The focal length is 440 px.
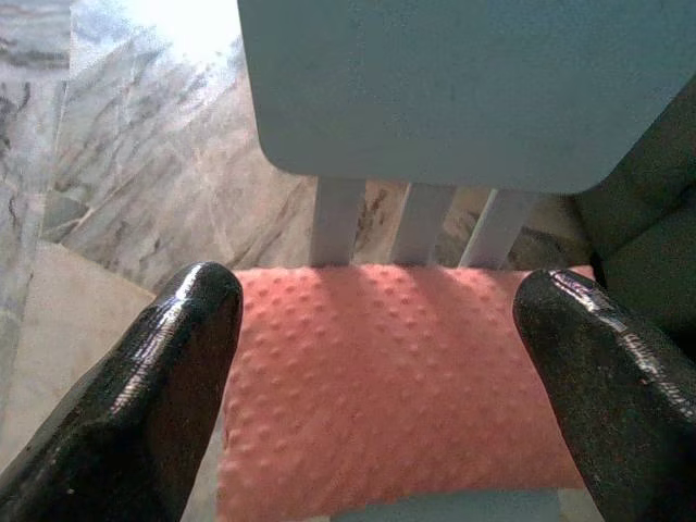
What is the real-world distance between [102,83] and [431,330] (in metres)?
1.07

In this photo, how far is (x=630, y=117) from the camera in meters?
0.39

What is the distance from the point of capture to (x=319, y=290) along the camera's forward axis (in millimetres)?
453

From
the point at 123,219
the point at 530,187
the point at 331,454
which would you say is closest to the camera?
the point at 331,454

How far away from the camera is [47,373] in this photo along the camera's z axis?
28.40 inches

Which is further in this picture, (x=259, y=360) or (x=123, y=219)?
(x=123, y=219)

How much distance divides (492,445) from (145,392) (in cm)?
39.2

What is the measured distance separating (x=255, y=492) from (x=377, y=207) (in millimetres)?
726

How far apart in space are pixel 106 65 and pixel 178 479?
4.287 ft

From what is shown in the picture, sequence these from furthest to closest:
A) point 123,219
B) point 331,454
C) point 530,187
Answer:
point 123,219
point 530,187
point 331,454

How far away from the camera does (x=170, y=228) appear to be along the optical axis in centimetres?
89.5

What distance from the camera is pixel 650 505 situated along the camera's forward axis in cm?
6.6

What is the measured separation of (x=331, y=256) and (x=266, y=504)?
0.798 feet

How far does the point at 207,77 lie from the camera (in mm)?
1149

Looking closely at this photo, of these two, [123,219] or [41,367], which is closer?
[41,367]

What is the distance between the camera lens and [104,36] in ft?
3.85

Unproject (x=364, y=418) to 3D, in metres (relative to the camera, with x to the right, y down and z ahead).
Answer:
(0.011, 0.142, 0.387)

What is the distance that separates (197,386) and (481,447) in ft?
1.23

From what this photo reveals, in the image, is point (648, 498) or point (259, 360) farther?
point (259, 360)

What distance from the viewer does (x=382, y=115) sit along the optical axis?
36.5 cm

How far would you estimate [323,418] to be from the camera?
38.6cm

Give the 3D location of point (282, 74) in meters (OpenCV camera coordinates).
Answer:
(-0.053, -0.137, 0.332)

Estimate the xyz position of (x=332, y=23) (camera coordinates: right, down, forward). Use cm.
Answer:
(-1.4, -16.3, 30.9)
